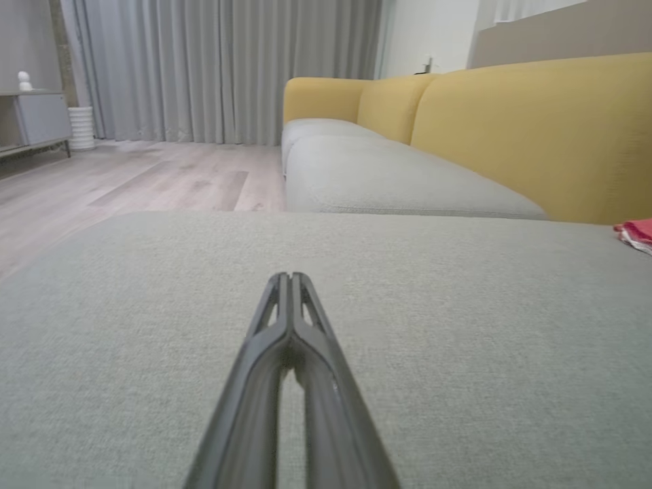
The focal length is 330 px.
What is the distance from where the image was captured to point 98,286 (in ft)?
0.912

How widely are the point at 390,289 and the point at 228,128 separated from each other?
3674 millimetres

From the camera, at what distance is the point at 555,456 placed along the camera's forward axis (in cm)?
18.9

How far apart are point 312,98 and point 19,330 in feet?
9.339

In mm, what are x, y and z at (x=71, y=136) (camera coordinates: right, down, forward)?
(-1998, -864, 2408)

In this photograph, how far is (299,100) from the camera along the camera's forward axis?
277.8 centimetres

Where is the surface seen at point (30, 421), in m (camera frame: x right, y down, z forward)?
(-0.169, 0.101, 0.163)

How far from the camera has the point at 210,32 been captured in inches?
125.68

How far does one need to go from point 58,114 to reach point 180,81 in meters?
1.386

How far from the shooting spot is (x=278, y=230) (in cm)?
42.1

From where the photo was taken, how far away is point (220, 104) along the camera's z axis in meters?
3.454

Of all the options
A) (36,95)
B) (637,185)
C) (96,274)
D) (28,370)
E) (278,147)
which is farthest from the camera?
(278,147)

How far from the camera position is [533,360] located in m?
0.247

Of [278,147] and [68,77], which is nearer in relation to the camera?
[68,77]

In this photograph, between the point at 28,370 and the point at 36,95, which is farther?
the point at 36,95

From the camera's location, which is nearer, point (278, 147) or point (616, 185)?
point (616, 185)

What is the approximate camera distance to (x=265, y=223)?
44.2 cm

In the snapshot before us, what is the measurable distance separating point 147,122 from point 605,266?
3965 mm

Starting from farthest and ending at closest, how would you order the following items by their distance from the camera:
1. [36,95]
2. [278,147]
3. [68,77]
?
[278,147], [68,77], [36,95]

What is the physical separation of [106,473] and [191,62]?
3.888 metres

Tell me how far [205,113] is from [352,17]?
1757 millimetres

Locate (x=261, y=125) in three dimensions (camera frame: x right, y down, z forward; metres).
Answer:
(-0.708, -1.298, 3.605)

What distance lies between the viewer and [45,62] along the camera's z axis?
2532 mm
